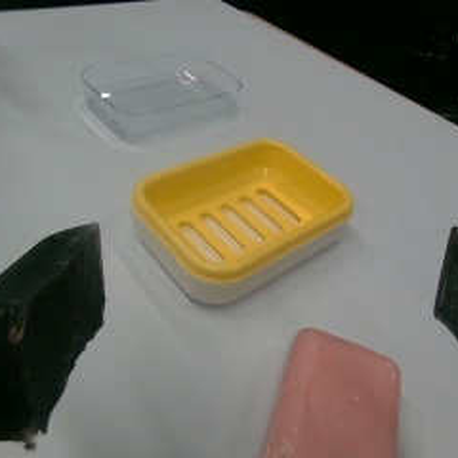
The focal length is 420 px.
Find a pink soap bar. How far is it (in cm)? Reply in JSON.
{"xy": [336, 397], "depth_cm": 18.1}
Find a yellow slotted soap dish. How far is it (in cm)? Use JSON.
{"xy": [245, 218], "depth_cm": 28.5}
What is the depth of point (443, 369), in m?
0.23
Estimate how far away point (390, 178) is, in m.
0.36
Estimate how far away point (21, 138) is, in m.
0.34
